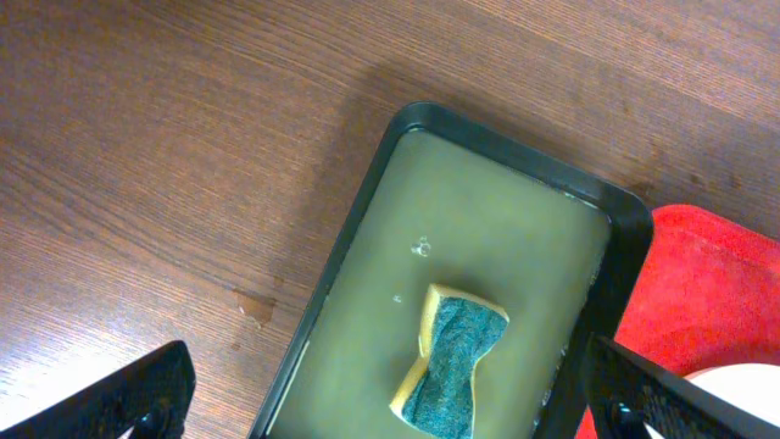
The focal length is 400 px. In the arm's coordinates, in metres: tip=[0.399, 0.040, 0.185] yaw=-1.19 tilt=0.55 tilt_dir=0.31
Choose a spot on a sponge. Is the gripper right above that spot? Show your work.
Sponge: at (464, 322)
Spot straight below the gripper: (378, 292)
Error right in the image ≈ 0.056 m
Error up in the image ≈ -0.017 m
Image right, in the arm's axes = (cos(yaw), sin(yaw)) = (cos(-1.19), sin(-1.19)) = (0.372, -0.928)
Image up, in the arm's axes = (-sin(yaw), cos(yaw)) = (0.928, 0.372)
Move = error right × image right + error up × image up = 0.056 × (0.372, -0.928) + (-0.017) × (0.928, 0.372) = (0.005, -0.058) m
New position = tip + move = (0.399, 0.040) + (0.005, -0.058) = (0.404, -0.018) m
Length of the move = √(0.005² + (-0.058)²) = 0.058 m
Lined up (within 0.02 m)? 0.058 ≥ 0.02, so no
